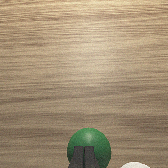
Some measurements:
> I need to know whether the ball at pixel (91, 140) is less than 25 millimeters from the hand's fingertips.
Yep.
